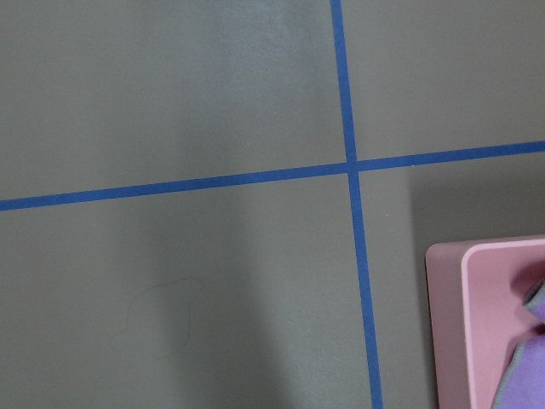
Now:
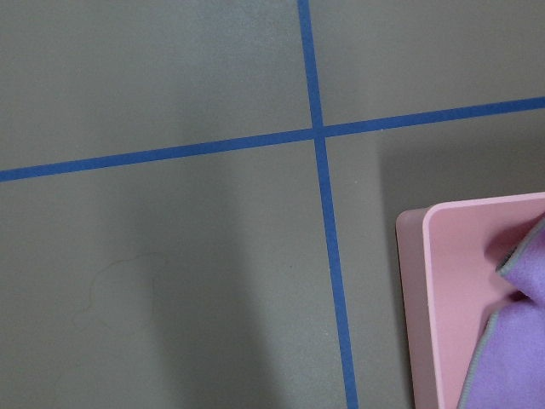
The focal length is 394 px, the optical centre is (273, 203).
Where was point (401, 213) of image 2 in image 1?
[431, 246]
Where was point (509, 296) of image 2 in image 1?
[534, 329]
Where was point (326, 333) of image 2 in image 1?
[356, 360]
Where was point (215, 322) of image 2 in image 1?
[249, 347]
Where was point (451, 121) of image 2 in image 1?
[480, 159]
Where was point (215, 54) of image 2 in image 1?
[256, 90]
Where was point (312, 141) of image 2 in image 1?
[345, 174]
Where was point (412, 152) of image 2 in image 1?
[442, 188]
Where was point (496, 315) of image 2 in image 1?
[521, 348]
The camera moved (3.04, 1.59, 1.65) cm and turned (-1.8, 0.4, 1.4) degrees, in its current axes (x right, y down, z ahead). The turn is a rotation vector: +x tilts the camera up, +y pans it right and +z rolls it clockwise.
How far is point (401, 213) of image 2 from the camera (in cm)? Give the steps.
Same point in image 1: (431, 246)
Lens distortion: small
Corrected for the turn = (431, 246) rotated by (1.8, -0.4, -1.4) degrees = (428, 230)
Shift in x = 428 - 401 = 27 px
Pixels from centre = 428 - 273 = 155 px
Depth = (focal length * move right - pixels from centre * move ahead) / shift = (394 * 3.04 - 155 * 1.65) / 27 = (1197.76 - 255.75) / 27 = 942.01 / 27 = 34.9 cm
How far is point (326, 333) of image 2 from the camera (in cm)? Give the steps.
Same point in image 1: (356, 360)
Lens distortion: small
Corrected for the turn = (356, 360) rotated by (1.8, -0.4, -1.4) degrees = (356, 344)
Shift in x = 356 - 326 = 30 px
Pixels from centre = 356 - 273 = 83 px
Depth = (focal length * move right - pixels from centre * move ahead) / shift = (394 * 3.04 - 83 * 1.65) / 30 = (1197.76 - 136.95) / 30 = 1060.81 / 30 = 35.4 cm
